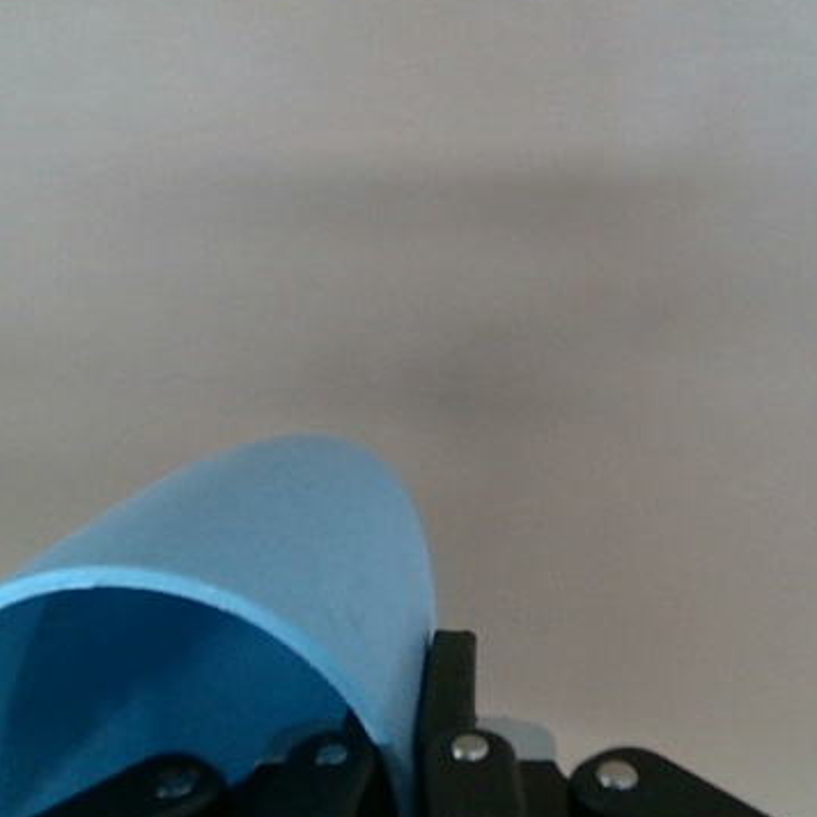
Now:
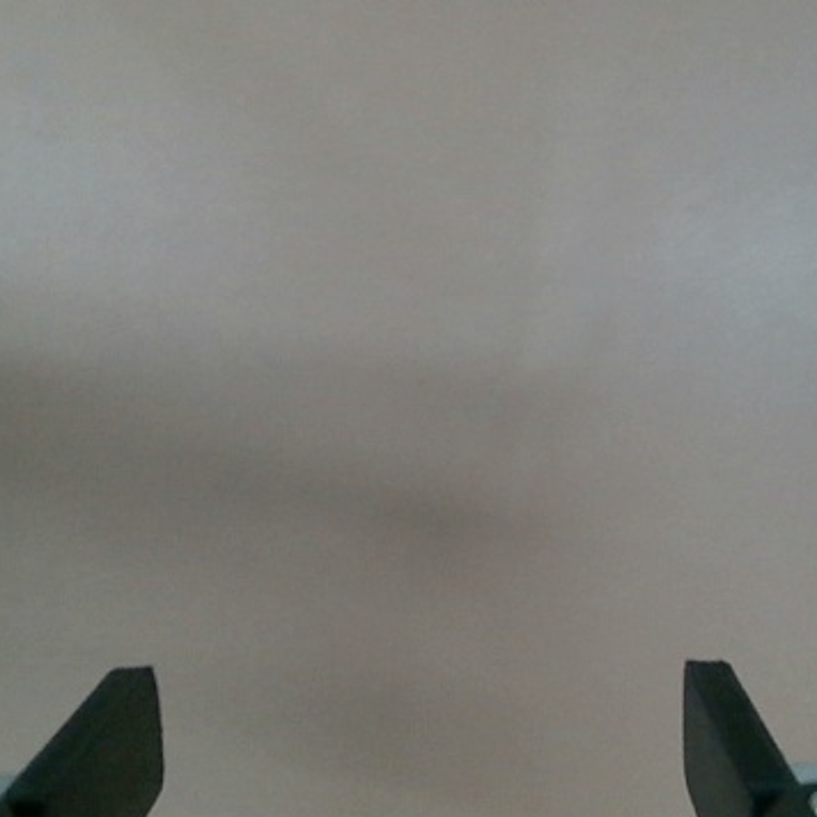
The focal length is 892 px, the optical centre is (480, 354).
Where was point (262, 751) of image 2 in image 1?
hidden
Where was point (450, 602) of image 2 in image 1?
[529, 504]
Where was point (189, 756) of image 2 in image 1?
hidden
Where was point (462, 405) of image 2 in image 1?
[514, 245]
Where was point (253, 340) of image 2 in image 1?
[229, 189]
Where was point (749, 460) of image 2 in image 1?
out of view
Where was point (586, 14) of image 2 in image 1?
out of view
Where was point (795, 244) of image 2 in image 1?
out of view
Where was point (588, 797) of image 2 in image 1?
[730, 729]
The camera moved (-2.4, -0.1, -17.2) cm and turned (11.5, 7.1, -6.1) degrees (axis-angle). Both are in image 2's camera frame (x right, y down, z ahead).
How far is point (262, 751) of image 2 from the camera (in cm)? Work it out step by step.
Same point in image 1: hidden, so can't triangulate
Depth ≈ 64.8 cm
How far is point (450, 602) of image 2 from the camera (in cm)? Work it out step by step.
Same point in image 1: (529, 504)
Lens distortion: small
Corrected for the turn = (529, 504) rotated by (-11.5, -7.1, 6.1) degrees = (391, 696)
Parallax in y = 696 - 602 = 94 px
Pixels from centre = 696 - 354 = 342 px
Depth = (focal length · move down - pixels from centre · move ahead) / parallax = (892 · (-0.1) - 342 · (-17.2)) / 94 = (-89.2 - (-5882.4)) / 94 = 5793.2 / 94 = 61.6 cm
